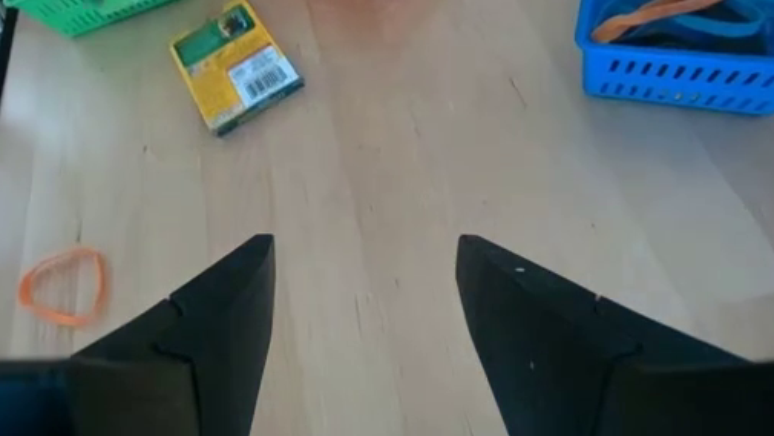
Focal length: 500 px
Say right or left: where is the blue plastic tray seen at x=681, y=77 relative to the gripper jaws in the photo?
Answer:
right
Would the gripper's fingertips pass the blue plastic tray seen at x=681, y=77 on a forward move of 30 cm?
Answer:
yes
